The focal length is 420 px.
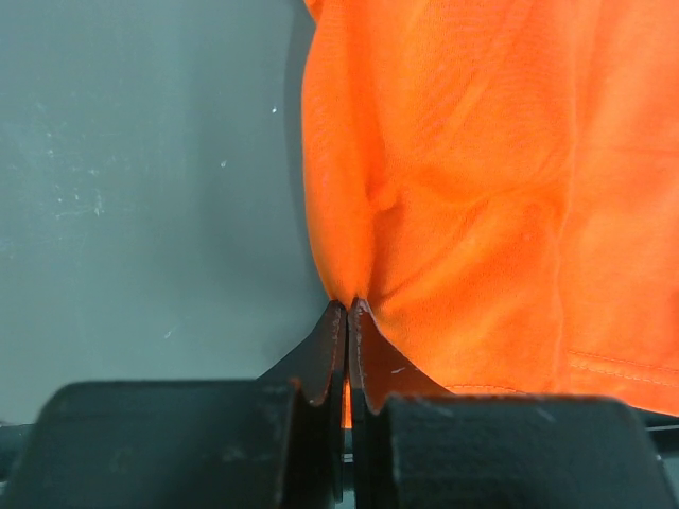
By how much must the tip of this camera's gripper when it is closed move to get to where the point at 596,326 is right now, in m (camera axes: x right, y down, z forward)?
(0.102, 0.010, 0.019)

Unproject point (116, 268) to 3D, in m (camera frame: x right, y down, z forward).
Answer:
(-0.073, 0.004, 0.131)

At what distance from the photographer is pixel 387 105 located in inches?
4.78

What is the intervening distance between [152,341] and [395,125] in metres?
0.107

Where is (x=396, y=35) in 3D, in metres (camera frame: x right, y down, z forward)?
(0.015, -0.063, 0.117)

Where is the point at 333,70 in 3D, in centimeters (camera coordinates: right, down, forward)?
(-0.3, -5.4, 12.0)

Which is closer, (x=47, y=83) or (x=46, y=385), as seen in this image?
(x=47, y=83)

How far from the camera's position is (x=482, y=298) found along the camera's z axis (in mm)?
142

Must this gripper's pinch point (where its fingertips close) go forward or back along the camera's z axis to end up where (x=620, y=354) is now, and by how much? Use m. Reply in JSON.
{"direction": "forward", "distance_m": 0.023}

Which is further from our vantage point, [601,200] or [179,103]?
[601,200]

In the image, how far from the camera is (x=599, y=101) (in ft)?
0.473

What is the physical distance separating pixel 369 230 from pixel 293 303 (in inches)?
1.51

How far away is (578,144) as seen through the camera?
0.146m

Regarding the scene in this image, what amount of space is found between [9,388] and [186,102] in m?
0.111

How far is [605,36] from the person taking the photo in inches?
5.40

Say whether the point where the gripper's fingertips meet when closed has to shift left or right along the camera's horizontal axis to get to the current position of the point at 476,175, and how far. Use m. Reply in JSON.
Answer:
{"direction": "right", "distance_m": 0.039}

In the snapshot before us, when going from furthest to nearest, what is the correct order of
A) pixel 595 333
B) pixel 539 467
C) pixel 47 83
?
pixel 595 333 > pixel 47 83 > pixel 539 467

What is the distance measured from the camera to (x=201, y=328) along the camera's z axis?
143mm

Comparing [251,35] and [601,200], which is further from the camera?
[601,200]

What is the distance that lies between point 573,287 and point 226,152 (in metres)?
0.137

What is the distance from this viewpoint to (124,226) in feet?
0.421

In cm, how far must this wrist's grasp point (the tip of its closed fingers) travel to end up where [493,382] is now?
6.0

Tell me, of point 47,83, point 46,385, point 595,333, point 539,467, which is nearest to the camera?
point 539,467

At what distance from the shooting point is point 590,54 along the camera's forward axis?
138 mm

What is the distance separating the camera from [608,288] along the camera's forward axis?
0.165m

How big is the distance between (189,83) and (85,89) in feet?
0.093

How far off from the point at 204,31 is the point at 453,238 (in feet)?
0.322
